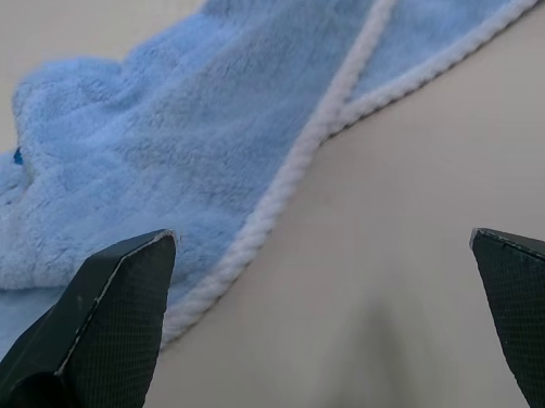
Q1. Distance between the surface at (115,405) and the surface at (363,38) please
Give it in centimetres.
A1. approx. 16.2cm

Q2. For this photo, is the surface at (60,185) or the surface at (115,405) closer to the camera?
A2. the surface at (115,405)

Q3. Which lies at the greater depth: the surface at (375,150) or the surface at (157,342)?
A3. the surface at (375,150)

Q4. For this image, determine the depth of the surface at (127,309). Give it in centimetres.
A4. approx. 7.4cm

